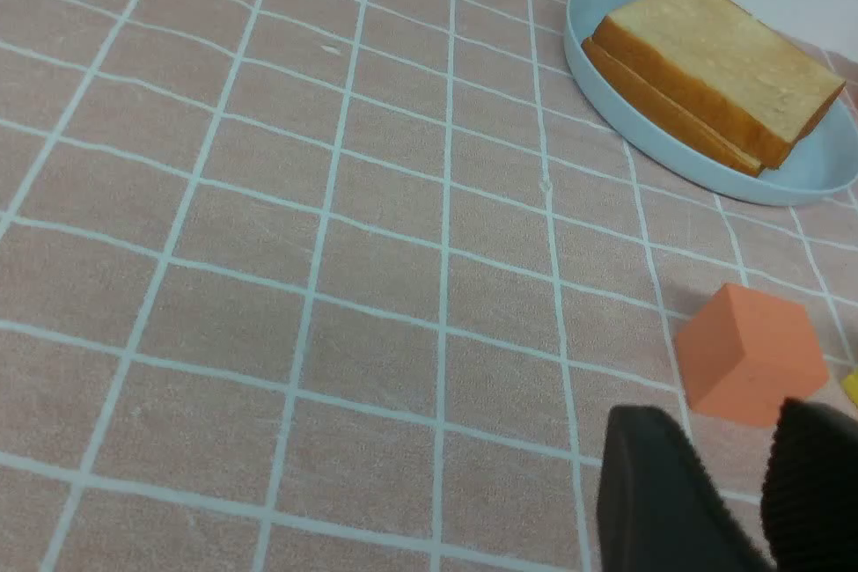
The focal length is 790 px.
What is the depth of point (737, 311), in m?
0.29
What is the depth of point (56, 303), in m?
0.24
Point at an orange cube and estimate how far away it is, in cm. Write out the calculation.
Pixel: (744, 361)
Endpoints: (735, 421), (769, 294)
Size in the image = √((769 − 735)² + (421 − 294)²) = 131 px
Real size ≈ 5.0 cm
Depth = focal length × real size ÷ size in the image = 790 × 5.0 ÷ 131 = 30.2 cm
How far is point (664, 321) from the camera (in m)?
0.35
